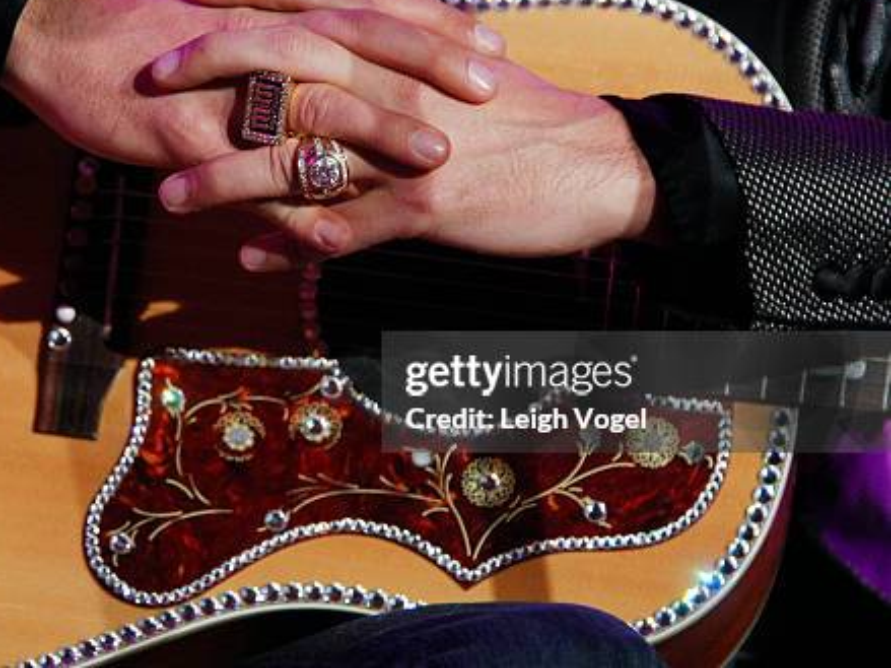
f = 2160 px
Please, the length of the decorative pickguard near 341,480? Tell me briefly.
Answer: close to 0.217 meters
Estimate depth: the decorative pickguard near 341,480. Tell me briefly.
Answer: Roughly 0.769 meters.
